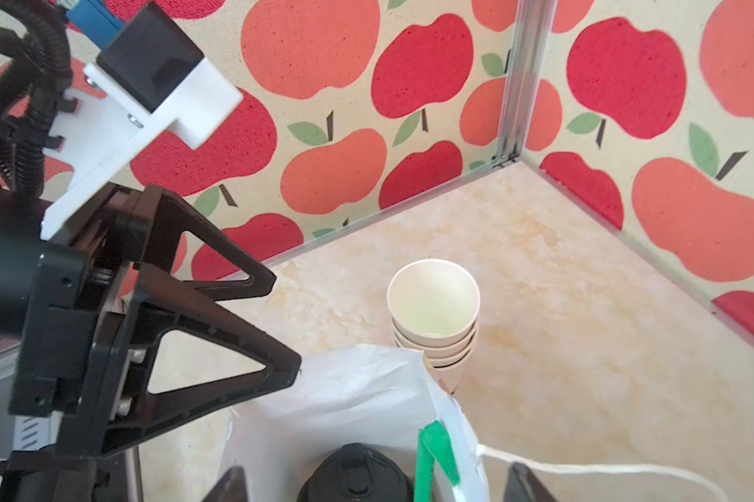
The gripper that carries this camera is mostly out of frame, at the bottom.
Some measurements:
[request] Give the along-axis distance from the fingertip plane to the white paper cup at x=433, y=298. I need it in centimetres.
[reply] 30.7 centimetres.
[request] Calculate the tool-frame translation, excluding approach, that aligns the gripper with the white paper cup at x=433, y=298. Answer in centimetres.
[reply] Right: 6.1 centimetres; down: 14.5 centimetres.
